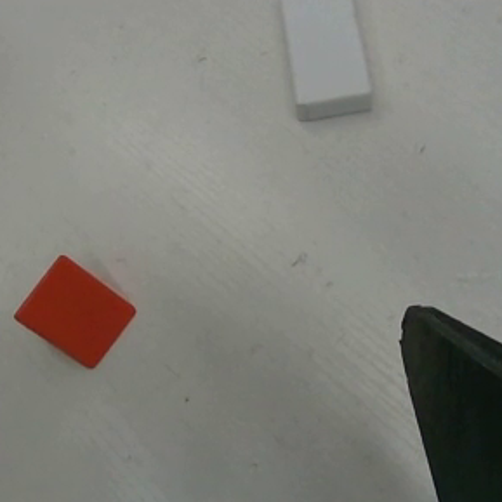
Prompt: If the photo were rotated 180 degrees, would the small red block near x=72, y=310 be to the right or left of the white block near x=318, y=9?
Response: right

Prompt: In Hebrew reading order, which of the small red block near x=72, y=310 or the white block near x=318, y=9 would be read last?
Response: the small red block

